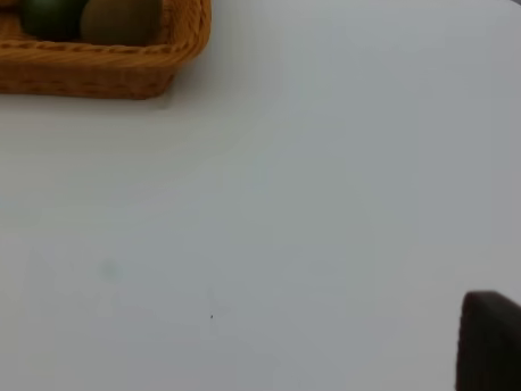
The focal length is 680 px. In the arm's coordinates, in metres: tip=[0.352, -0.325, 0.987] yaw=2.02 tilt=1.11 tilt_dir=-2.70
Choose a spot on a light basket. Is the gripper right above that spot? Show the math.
Light basket: at (65, 68)
Spot straight below the gripper: below the picture
Gap right in the picture: about -0.100 m
Gap up in the picture: about 0.326 m
Picture right, in the arm's axes = (cos(yaw), sin(yaw)) = (cos(2.02), sin(2.02)) = (-0.434, 0.901)
Picture up, in the arm's axes = (-sin(yaw), cos(yaw)) = (-0.901, -0.434)
Move = gap right * picture right + gap up * picture up = -0.100 * (-0.434, 0.901) + 0.326 * (-0.901, -0.434) = (-0.250, -0.232) m
Goal = tip + move = (0.352, -0.325) + (-0.250, -0.232) = (0.102, -0.557) m
Distance to move = sqrt((-0.250)^2 + (-0.232)^2) = 0.341 m
Lined up (within 0.02 m)? 0.341 >= 0.02, so no
